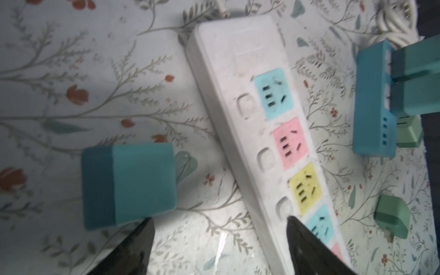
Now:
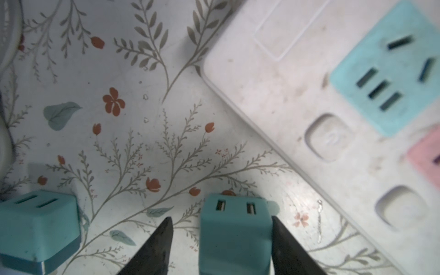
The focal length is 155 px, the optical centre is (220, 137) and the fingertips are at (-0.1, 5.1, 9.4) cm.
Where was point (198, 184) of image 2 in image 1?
[135, 118]
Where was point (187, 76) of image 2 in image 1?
[169, 34]
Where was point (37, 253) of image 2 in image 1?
out of view
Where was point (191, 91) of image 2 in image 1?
[168, 45]
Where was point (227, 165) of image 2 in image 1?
[170, 114]
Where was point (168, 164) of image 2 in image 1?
[112, 85]
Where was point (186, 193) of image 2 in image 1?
[117, 121]
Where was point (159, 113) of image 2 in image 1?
[129, 40]
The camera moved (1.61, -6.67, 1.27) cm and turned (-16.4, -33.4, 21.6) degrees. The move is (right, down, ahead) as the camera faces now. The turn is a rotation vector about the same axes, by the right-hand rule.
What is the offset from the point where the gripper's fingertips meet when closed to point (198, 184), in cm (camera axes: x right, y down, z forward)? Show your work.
Match in image 1: (135, 118)
Lens distortion: small
With the camera's turn undone = (135, 118) rotated by (16.4, 33.4, -21.6) degrees = (221, 90)
Disparity in y = 90 - 184 = -94 px
Pixels from centre = 90 - 137 = -47 px
Depth = (focal length * move down - pixels from centre * move ahead) / disparity = (155 * (-6.67) - (-47) * 1.27) / (-94) = (-1033.85 - (-59.69)) / (-94) = -974.16 / (-94) = 10.4 cm
Right of the camera: about -1.5 cm
Down from the camera: about 2.9 cm
From the fingertips = (right, down, depth) - fingertips = (-1.5, 2.9, 10.4) - (-0.1, 5.1, 9.4) = (-1.4, -2.2, 1.0) cm
If I closed now, would that point be between the fingertips? no
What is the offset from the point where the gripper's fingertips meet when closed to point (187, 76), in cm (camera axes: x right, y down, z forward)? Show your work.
Match in image 1: (169, 34)
Lens distortion: small
With the camera's turn undone = (169, 34) rotated by (16.4, 33.4, -21.6) degrees = (210, -15)
Disparity in y = -15 - 76 = -91 px
Pixels from centre = -15 - 137 = -152 px
Depth = (focal length * move down - pixels from centre * move ahead) / disparity = (155 * (-6.67) - (-152) * 1.27) / (-91) = (-1033.85 - (-193.04)) / (-91) = -840.81 / (-91) = 9.2 cm
Right of the camera: about -2.0 cm
Down from the camera: about -3.4 cm
From the fingertips = (right, down, depth) - fingertips = (-2.0, -3.4, 9.2) - (-0.1, 5.1, 9.4) = (-1.9, -8.5, -0.2) cm
If I closed now, would that point be between the fingertips? no
